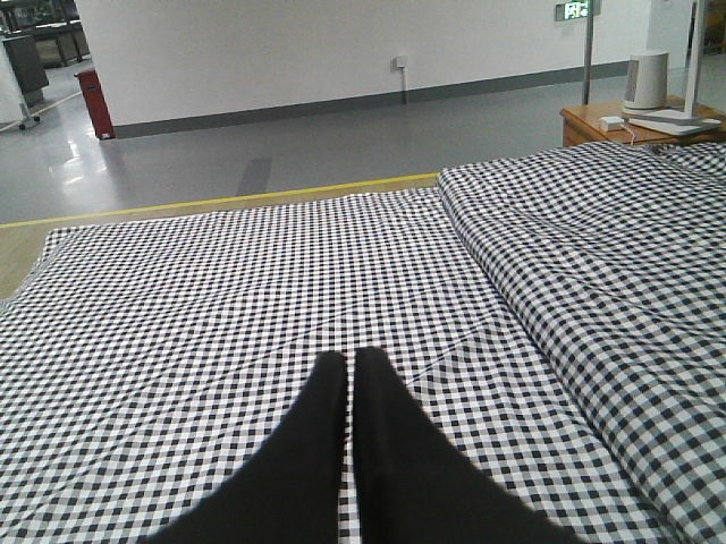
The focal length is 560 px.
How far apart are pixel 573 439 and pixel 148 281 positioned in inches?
34.09

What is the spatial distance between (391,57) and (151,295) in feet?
12.75

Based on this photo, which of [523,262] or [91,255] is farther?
[91,255]

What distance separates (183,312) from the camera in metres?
1.04

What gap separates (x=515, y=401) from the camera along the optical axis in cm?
73.6

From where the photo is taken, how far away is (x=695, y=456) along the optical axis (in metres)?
0.54

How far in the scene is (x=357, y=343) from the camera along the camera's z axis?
2.932 feet

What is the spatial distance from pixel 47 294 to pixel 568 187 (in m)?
1.10

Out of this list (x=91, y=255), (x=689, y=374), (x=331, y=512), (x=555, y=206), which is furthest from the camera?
(x=91, y=255)

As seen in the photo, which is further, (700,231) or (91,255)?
(91,255)

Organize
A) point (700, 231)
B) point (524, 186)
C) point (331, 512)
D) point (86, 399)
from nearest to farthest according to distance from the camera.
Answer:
point (331, 512)
point (86, 399)
point (700, 231)
point (524, 186)

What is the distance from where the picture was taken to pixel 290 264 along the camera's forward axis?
46.33 inches

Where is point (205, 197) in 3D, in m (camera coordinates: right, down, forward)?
(-0.823, -0.287, 3.224)

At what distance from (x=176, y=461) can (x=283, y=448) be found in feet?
2.31

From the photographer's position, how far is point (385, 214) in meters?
1.36

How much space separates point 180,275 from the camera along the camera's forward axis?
1183 millimetres

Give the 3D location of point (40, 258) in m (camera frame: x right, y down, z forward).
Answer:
(-0.733, 0.026, 1.346)

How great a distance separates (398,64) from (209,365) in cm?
410.0

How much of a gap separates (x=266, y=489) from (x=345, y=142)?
3904mm

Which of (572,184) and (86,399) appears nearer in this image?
(86,399)

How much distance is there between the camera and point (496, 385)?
0.77m

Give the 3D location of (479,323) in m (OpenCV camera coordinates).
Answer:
(0.207, 0.121, 0.899)

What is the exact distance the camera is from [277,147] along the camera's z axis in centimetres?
395.9
